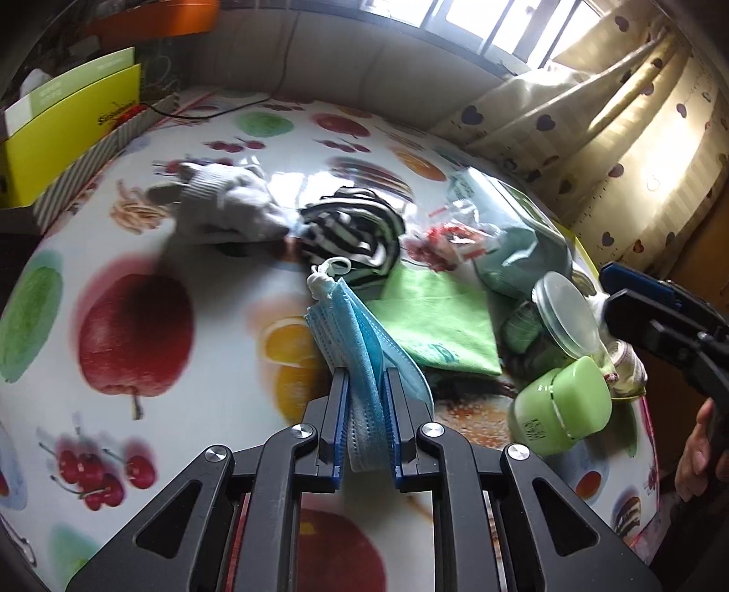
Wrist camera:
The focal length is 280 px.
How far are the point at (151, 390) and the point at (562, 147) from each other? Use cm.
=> 76.3 cm.
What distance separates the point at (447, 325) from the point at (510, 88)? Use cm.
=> 58.0 cm.
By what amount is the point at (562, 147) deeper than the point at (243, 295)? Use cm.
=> 27.9 cm.
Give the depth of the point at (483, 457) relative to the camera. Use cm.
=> 6.9 cm.
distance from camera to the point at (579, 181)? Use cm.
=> 51.6 cm.
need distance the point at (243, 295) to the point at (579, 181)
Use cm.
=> 80.3 cm.
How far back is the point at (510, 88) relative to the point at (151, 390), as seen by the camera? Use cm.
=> 28.9 cm.
